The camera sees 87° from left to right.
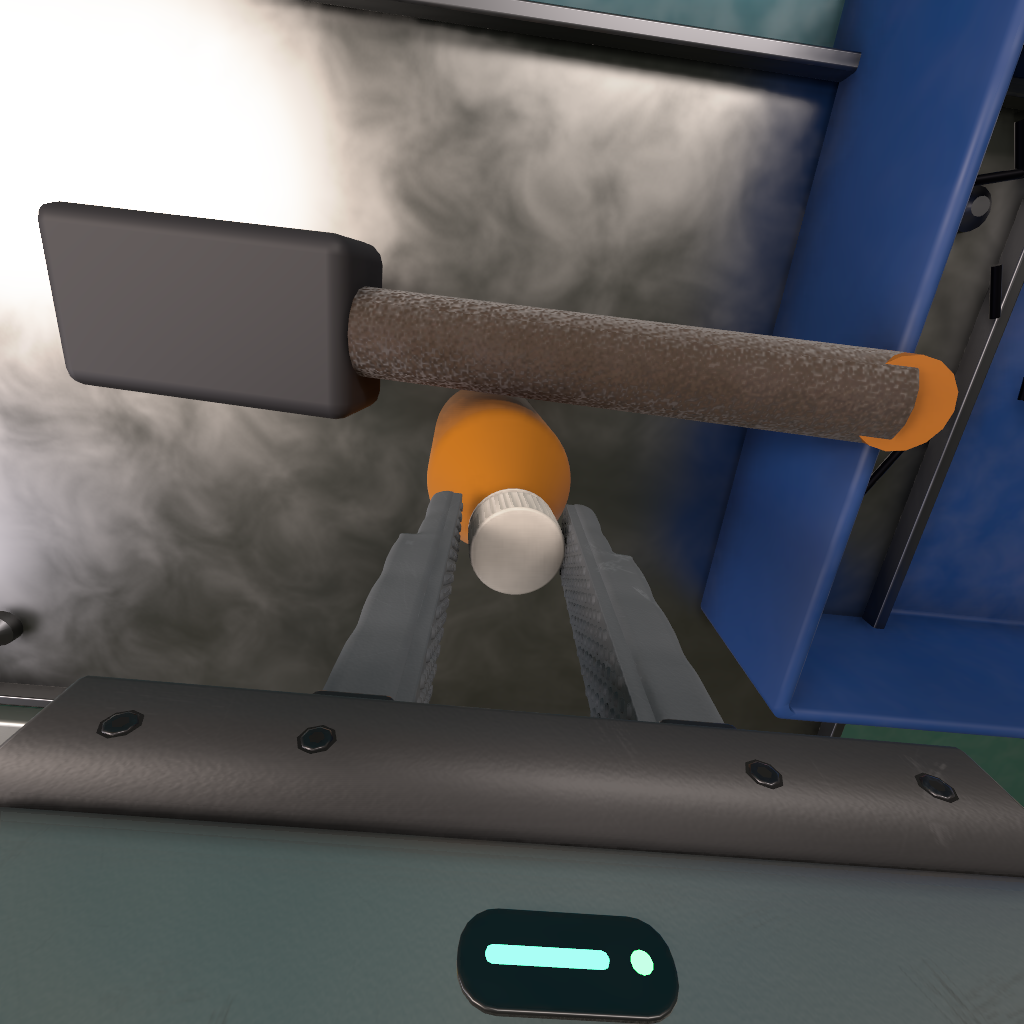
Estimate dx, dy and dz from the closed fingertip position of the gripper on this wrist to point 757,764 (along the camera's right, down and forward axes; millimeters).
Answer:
(34, 28, -136)

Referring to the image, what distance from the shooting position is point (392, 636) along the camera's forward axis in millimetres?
108

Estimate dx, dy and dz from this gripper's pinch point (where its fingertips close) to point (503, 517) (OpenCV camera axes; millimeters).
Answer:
(-2, -4, -27)

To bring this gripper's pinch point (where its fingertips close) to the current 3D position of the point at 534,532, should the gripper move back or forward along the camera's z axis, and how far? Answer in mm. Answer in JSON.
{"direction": "back", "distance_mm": 24}

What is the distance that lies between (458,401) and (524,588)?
0.516 ft

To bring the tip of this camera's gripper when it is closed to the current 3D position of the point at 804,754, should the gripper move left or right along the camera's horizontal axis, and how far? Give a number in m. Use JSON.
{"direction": "right", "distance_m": 0.042}

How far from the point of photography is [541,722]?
0.247 ft

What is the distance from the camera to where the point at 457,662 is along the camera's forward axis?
48.1 centimetres

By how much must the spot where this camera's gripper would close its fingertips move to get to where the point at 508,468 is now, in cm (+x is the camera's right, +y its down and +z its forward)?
(-0.1, -2.4, 1.2)

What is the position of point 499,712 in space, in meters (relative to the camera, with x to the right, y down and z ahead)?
(-0.002, 0.029, 0.076)

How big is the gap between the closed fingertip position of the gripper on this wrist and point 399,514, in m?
0.242

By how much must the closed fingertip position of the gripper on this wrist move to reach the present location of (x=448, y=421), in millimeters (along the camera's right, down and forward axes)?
(-33, -53, 69)

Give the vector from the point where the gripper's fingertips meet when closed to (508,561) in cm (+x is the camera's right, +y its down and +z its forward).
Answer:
(-0.1, 1.1, -2.1)

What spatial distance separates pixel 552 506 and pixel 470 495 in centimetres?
3.7

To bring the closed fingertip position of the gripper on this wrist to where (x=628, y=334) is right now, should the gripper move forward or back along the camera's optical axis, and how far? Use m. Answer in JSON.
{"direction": "forward", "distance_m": 0.047}

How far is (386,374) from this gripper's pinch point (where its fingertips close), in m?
0.122

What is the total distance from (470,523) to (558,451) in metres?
0.074

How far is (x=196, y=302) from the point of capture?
0.264m

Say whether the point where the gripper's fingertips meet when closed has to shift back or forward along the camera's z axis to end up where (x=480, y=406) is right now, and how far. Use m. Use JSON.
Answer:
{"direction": "forward", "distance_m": 0.060}

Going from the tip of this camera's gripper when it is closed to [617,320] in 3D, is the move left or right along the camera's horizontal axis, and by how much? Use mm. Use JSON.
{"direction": "right", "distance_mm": 52}
